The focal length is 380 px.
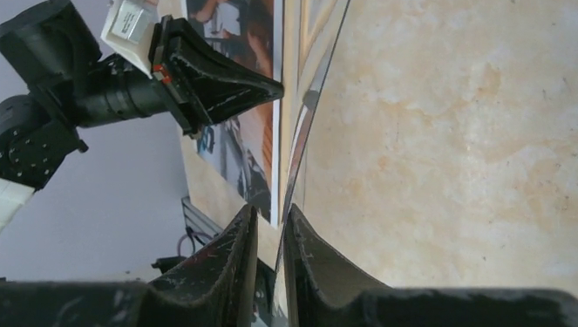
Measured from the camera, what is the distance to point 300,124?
0.410m

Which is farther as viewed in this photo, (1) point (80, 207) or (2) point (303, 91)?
(1) point (80, 207)

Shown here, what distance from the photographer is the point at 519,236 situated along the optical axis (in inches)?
9.43

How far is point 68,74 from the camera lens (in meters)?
0.325

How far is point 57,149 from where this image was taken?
34.5 cm

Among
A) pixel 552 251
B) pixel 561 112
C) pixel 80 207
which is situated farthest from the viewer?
pixel 80 207

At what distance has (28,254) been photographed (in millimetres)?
750

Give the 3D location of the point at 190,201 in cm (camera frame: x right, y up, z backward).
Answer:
(-22.9, -8.9, -87.2)

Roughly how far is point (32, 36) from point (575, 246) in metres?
0.408

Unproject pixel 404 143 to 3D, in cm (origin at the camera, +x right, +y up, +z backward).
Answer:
(9.1, 1.6, -29.8)

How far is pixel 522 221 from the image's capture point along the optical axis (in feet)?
0.771

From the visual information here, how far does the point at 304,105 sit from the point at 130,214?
0.616m

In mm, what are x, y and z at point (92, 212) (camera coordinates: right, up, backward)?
(-425, -105, -803)

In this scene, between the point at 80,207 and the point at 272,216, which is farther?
the point at 80,207

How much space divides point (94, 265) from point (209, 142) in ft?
1.430

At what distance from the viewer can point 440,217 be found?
28.7 cm

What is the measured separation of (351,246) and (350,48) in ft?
0.641

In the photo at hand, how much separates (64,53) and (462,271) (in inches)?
14.42

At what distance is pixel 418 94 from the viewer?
276 mm

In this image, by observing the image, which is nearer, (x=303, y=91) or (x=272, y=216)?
(x=303, y=91)

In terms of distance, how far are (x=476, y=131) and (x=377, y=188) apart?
11.0cm

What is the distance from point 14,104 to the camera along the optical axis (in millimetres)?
345

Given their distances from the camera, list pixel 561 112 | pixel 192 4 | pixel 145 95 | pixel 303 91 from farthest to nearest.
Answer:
pixel 192 4 → pixel 303 91 → pixel 145 95 → pixel 561 112
